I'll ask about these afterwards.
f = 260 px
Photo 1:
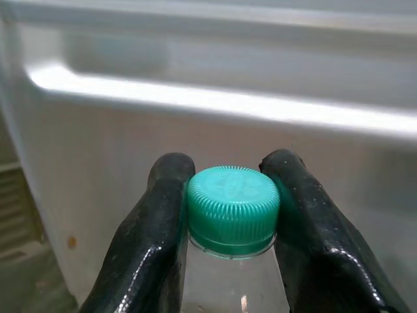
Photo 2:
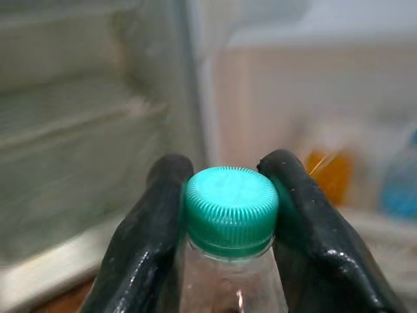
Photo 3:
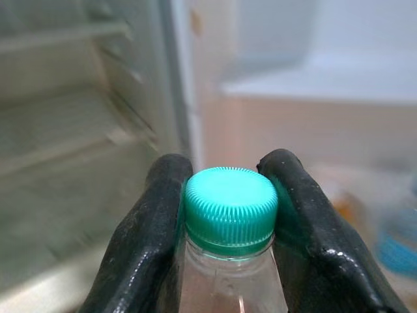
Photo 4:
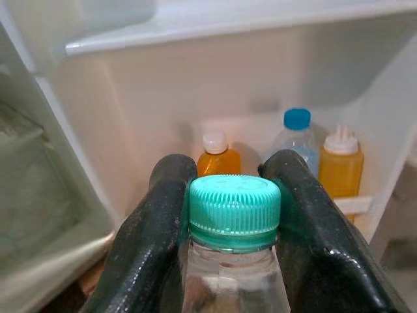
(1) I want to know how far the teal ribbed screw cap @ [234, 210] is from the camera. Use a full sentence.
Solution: The picture puts the teal ribbed screw cap @ [234, 210] at a depth of 7.1 centimetres.
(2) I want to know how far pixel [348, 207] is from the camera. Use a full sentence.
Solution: The distance from the camera to pixel [348, 207] is 32.8 centimetres.
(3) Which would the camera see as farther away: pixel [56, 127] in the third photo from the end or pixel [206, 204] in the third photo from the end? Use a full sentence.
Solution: Between pixel [56, 127] in the third photo from the end and pixel [206, 204] in the third photo from the end, the one lying at greater depth is pixel [56, 127] in the third photo from the end.
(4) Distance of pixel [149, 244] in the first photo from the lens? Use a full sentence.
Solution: The camera sees pixel [149, 244] in the first photo at a depth of 5.7 centimetres.
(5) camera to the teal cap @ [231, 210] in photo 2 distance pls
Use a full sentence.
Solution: From where the picture was taken, the teal cap @ [231, 210] in photo 2 is about 7.3 centimetres away.
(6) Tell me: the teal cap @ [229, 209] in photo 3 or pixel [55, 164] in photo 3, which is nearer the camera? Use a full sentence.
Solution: Of the teal cap @ [229, 209] in photo 3 and pixel [55, 164] in photo 3, the one in front from the camera's view is the teal cap @ [229, 209] in photo 3.
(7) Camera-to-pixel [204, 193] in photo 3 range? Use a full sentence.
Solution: Measured from the camera, pixel [204, 193] in photo 3 is 7.7 centimetres away.
